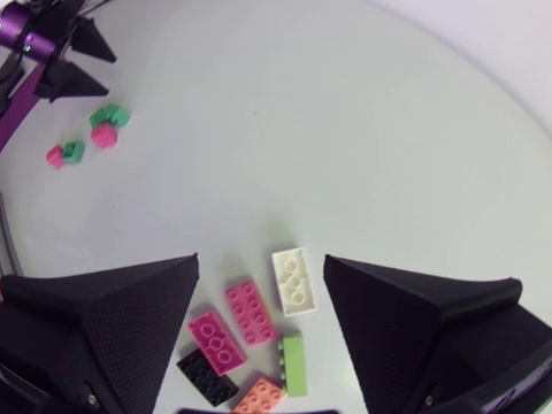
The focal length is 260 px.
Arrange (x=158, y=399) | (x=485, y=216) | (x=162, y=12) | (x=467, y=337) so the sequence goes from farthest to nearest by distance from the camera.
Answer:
(x=162, y=12) > (x=485, y=216) > (x=158, y=399) > (x=467, y=337)

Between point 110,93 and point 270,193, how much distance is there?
0.350 meters

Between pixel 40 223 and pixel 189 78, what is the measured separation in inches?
13.56

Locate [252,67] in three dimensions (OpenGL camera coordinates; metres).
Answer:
(-0.035, 0.215, -0.362)

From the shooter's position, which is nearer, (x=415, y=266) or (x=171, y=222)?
(x=415, y=266)

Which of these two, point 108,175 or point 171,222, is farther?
point 108,175

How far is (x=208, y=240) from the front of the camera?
28.0cm

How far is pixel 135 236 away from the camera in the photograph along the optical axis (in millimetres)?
285

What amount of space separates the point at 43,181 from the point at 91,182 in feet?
0.450

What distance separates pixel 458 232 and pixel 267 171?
0.251m

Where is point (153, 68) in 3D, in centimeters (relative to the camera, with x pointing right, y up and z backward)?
(-21.5, 24.3, -37.9)

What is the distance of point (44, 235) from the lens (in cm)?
29.0

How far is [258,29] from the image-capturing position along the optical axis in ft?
1.306

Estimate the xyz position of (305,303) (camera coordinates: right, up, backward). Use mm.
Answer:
(28, -91, -236)

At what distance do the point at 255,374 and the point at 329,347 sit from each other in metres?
0.081

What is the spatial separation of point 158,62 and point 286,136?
0.947 feet

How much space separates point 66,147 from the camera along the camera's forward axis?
0.312 metres

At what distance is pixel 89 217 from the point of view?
0.968 feet

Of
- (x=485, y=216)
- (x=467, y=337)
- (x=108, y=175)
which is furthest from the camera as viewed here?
(x=108, y=175)

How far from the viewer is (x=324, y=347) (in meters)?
0.240

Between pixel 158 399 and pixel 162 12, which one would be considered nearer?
pixel 158 399

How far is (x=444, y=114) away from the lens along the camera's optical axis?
0.323m

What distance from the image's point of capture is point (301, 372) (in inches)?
8.14
